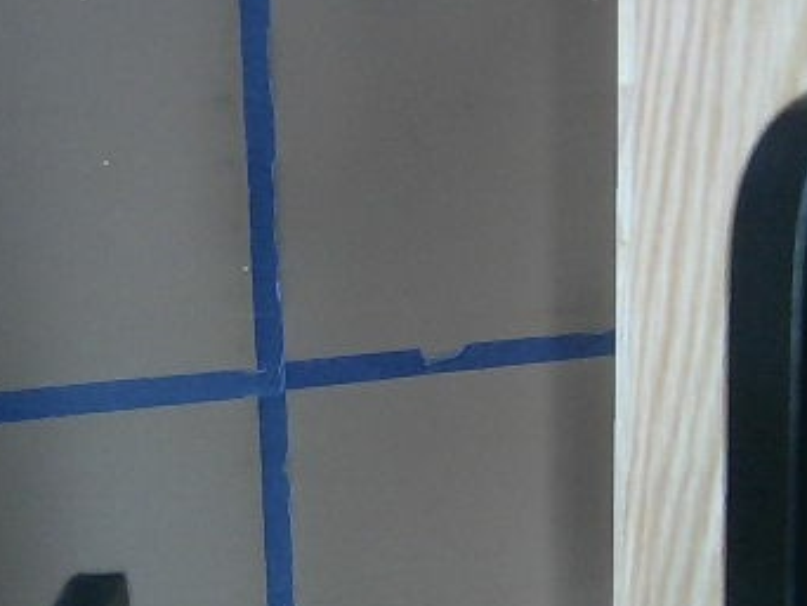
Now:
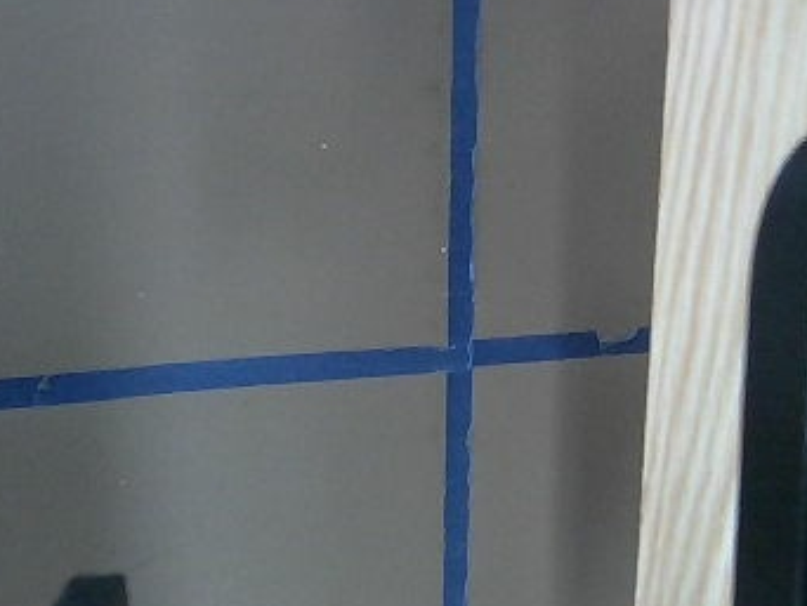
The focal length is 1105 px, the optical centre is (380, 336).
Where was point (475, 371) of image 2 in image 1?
[289, 394]
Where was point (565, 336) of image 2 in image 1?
[384, 355]
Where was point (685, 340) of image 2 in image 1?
moved
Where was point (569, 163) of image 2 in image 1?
[378, 175]
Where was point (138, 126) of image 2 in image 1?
out of view
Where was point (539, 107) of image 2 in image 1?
[341, 117]
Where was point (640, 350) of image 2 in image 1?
[468, 367]
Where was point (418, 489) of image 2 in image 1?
[233, 521]
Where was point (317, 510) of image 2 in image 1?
[122, 547]
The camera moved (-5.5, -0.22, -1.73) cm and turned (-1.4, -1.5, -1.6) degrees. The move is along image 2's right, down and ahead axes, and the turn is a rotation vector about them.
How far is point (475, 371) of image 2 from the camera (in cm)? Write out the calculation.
In image 1: (289, 394)
Lens distortion: small
With the camera's turn undone = (289, 394) rotated by (1.4, 1.5, 1.6) degrees = (317, 365)
Parallax in x = 317 - 475 = -158 px
Pixels from centre = 317 - 380 = -63 px
Depth = (focal length * move right - pixels from centre * move ahead) / parallax = (1105 * (-5.5) - (-63) * (-1.73)) / (-158) = (-6077.5 - 108.99) / (-158) = -6186.49 / (-158) = 39.2 cm
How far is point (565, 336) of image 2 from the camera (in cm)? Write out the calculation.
In image 1: (384, 355)
Lens distortion: small
With the camera's turn undone = (384, 355) rotated by (1.4, 1.5, 1.6) degrees = (413, 329)
Parallax in x = 413 - 565 = -152 px
Pixels from centre = 413 - 380 = 33 px
Depth = (focal length * move right - pixels from centre * move ahead) / parallax = (1105 * (-5.5) - 33 * (-1.73)) / (-152) = (-6077.5 - (-57.09)) / (-152) = -6020.41 / (-152) = 39.6 cm
